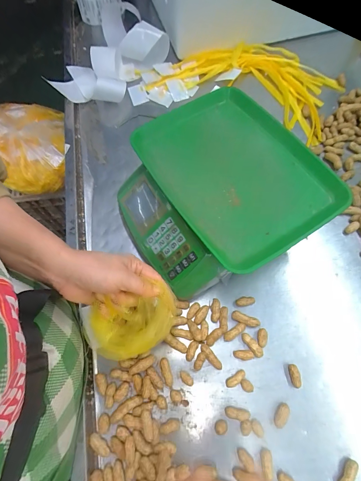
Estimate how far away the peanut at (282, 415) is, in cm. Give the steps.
Edges: (284, 403), (278, 428)
True size ≈ 3.6 cm
Size in pixels = √((284 - 278)² + (428 - 403)²) = 26 px
Focal length ≈ 270 px
Depth = focal length · true size / size in pixels = 270 · 3.6 / 26 = 37.4 cm
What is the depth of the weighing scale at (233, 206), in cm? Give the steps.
Edges: (136, 249), (300, 140)
True size ≈ 33.2 cm
Size in pixels = √((300 - 136)² + (249 - 140)²) = 197 px
Depth = focal length · true size / size in pixels = 270 · 33.2 / 197 = 45.5 cm
